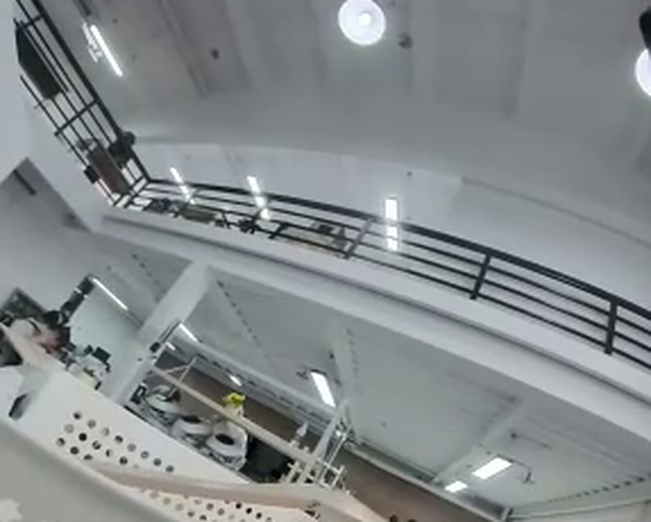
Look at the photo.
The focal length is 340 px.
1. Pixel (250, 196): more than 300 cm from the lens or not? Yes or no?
Yes.
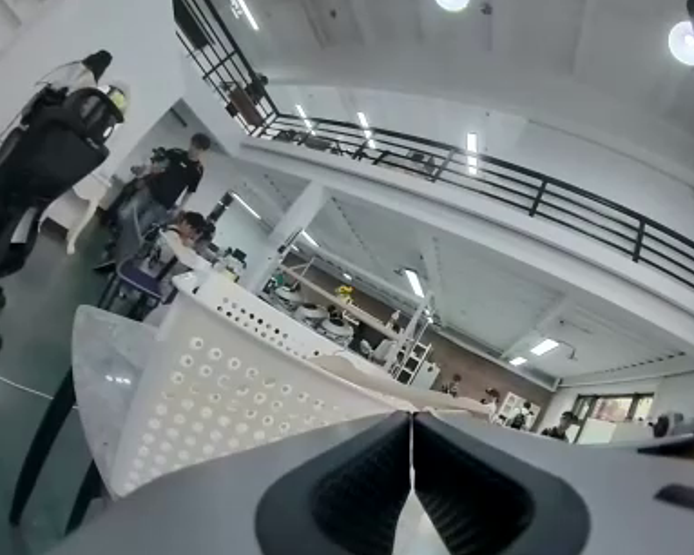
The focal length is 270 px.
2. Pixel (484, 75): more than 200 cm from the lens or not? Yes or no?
Yes.
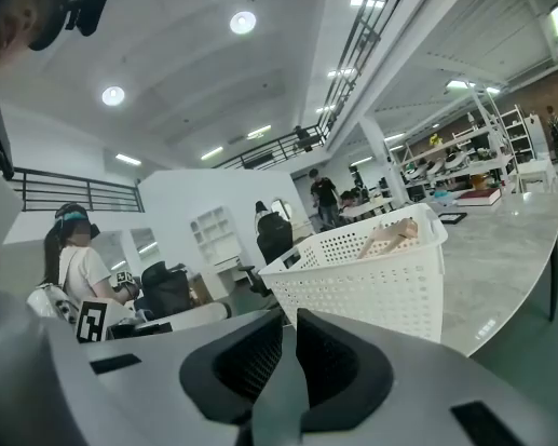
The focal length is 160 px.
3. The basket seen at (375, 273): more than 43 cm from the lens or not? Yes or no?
No.
